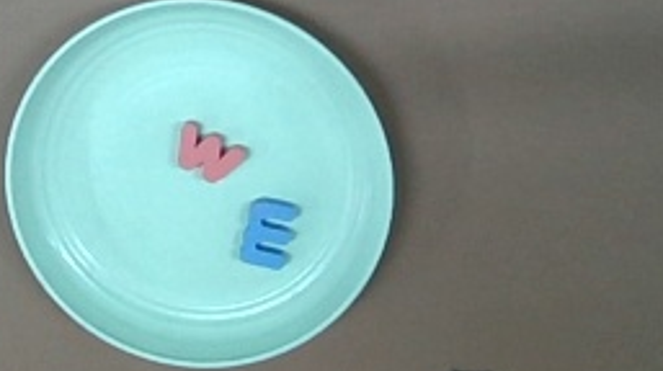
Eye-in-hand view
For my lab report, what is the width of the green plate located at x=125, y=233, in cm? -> 19.9 cm
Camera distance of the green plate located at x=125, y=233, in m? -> 0.544 m
